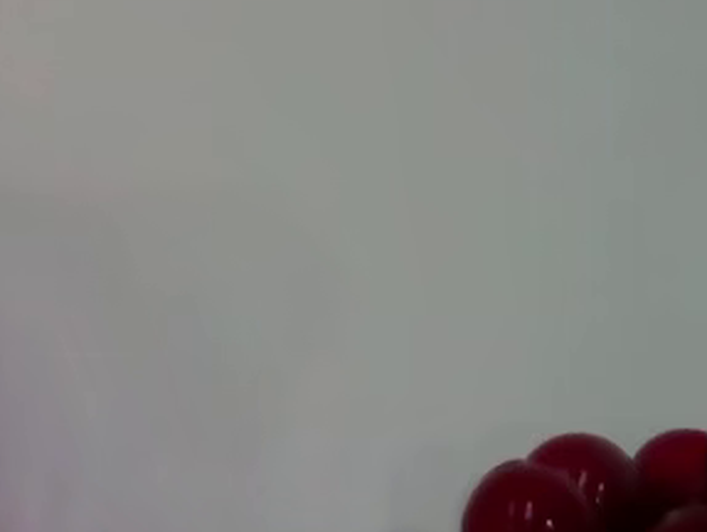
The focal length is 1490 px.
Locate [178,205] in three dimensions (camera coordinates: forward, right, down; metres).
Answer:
(0.288, -0.034, -0.012)

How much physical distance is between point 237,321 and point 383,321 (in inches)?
1.04

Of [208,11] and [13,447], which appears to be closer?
[13,447]

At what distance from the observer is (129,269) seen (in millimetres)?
276

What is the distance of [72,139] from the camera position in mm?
298

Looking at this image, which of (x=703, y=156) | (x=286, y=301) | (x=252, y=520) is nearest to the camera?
(x=252, y=520)

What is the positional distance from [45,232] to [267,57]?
0.07 metres

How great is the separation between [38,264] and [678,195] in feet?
0.41

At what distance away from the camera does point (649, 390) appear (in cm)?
26.6

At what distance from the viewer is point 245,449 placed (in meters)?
0.25

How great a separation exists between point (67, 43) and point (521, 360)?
0.401ft

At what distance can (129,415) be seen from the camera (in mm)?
254

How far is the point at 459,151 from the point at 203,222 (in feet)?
0.18

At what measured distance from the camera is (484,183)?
29.8cm

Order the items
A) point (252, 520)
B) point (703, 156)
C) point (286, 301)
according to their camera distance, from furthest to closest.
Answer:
point (703, 156), point (286, 301), point (252, 520)

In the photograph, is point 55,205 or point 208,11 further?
point 208,11

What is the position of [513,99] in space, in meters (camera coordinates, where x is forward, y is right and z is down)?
(0.315, 0.033, -0.035)

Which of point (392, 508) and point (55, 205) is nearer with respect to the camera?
point (392, 508)

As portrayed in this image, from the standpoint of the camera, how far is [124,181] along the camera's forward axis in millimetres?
291

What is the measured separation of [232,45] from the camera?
0.32 meters

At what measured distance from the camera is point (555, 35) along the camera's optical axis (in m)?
0.33

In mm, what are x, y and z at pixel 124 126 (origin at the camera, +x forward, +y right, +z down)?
(301, -47, -28)

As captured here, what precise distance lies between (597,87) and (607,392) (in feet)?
0.27
